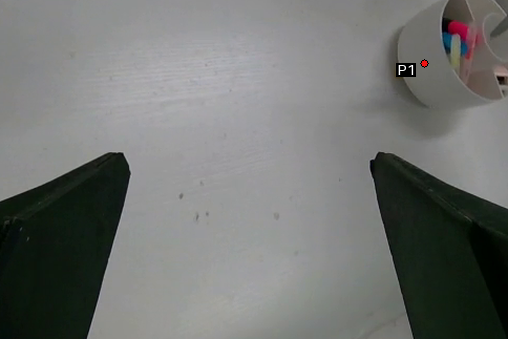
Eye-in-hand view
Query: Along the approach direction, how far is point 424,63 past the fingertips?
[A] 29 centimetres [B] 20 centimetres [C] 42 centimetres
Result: A
